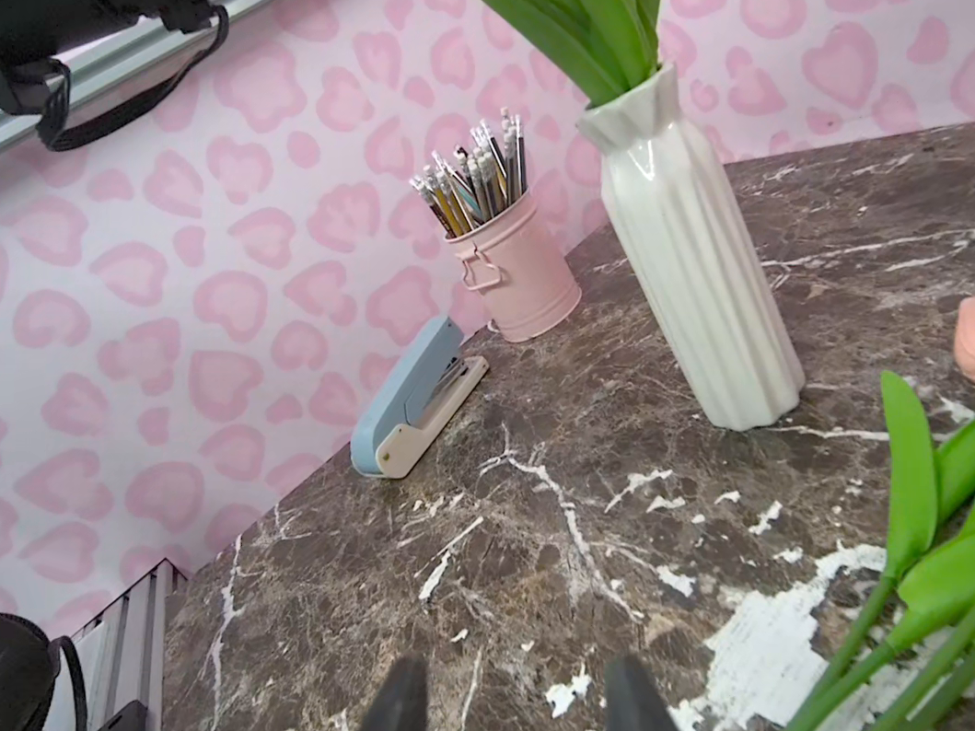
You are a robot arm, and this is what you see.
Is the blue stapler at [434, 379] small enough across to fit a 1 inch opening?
no

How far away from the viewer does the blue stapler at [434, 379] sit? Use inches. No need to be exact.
I'd say 22 inches.

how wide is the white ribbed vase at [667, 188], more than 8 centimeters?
no

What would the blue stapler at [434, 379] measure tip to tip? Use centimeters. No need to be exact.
It's about 14 centimeters long.

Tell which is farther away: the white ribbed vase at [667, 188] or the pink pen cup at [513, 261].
The pink pen cup sits farther back.

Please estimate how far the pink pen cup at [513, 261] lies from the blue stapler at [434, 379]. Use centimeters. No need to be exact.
Estimated: 12 centimeters.

